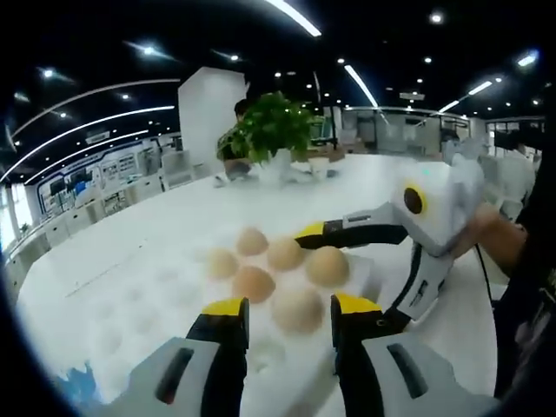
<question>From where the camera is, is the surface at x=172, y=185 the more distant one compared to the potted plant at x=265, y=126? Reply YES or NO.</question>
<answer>YES.</answer>
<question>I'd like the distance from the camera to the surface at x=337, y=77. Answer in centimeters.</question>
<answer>362.5 cm.</answer>
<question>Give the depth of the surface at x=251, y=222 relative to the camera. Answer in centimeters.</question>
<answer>38.0 cm.</answer>
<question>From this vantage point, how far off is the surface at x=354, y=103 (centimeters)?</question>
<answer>487.8 cm.</answer>
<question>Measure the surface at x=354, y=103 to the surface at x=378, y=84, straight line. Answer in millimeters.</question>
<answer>1220 mm.</answer>
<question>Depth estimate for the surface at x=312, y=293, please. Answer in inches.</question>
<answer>5.3 in.</answer>
